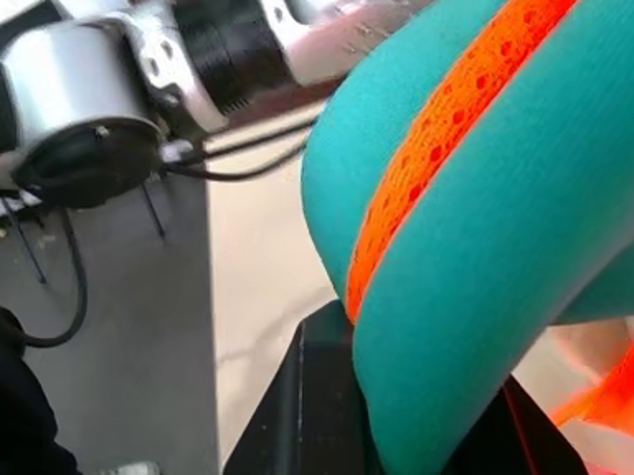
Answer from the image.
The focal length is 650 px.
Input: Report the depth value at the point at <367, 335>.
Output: About 6.2cm.
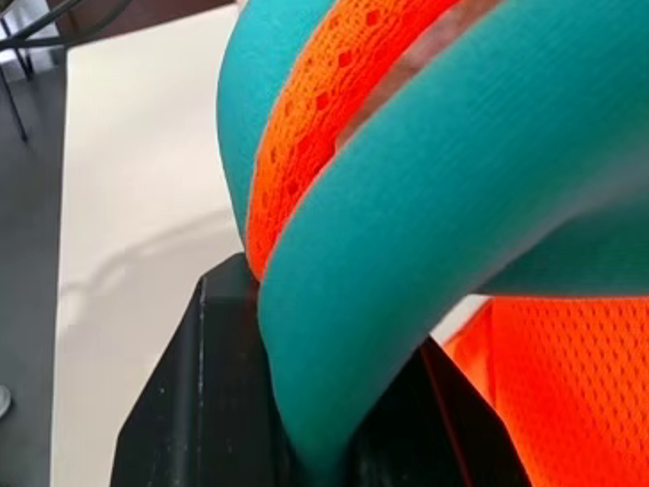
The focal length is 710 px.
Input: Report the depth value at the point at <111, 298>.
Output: About 40.2cm.
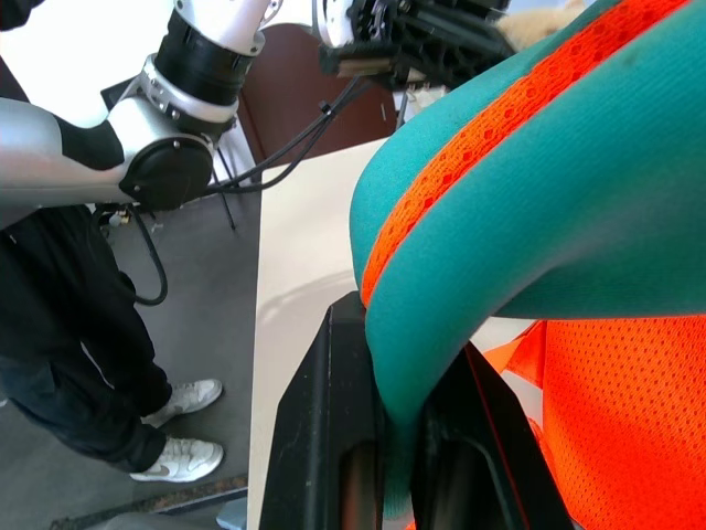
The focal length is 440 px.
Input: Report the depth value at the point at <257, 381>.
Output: About 35.9cm.
